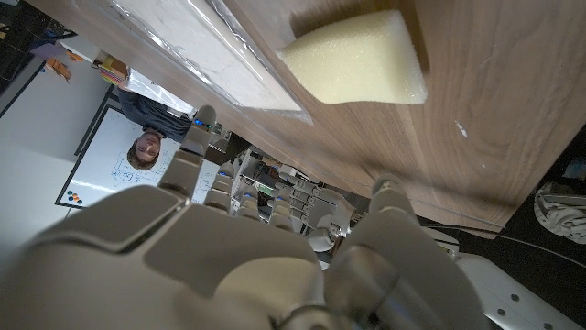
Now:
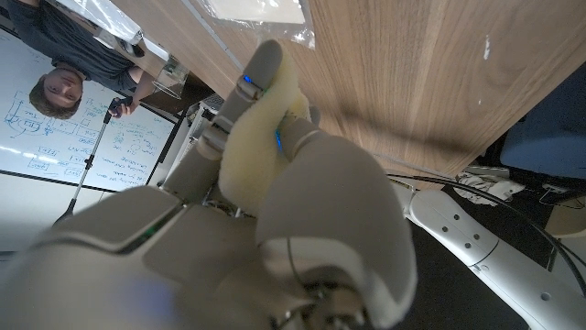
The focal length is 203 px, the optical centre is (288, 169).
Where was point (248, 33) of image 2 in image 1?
[265, 114]
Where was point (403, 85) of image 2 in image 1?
[402, 149]
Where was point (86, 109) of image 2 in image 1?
[163, 160]
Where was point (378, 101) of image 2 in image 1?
[386, 158]
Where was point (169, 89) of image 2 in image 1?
[216, 144]
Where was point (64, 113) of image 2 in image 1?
[147, 166]
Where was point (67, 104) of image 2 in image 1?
[149, 158]
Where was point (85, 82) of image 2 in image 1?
[163, 140]
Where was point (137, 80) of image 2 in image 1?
hidden
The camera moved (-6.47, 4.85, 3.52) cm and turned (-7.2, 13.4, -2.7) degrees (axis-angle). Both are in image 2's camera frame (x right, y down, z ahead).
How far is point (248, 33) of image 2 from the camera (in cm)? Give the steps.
Match in image 1: (265, 114)
Lens distortion: small, but non-square pixels can throw off triangulation
Depth ≈ 32.8 cm
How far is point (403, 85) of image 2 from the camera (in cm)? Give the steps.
Match in image 1: (402, 149)
Lens distortion: small, but non-square pixels can throw off triangulation
Depth ≈ 28.1 cm
